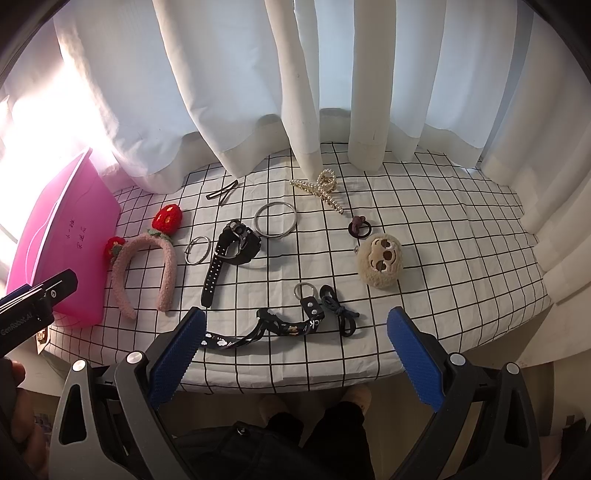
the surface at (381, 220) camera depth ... 36.2 cm.
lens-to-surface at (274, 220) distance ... 37.7 cm.
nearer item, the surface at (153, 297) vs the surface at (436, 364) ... The surface at (436, 364).
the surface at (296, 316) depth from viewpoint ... 29.9 cm.
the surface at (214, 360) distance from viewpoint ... 27.5 cm.
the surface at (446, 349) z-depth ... 25.7 cm.
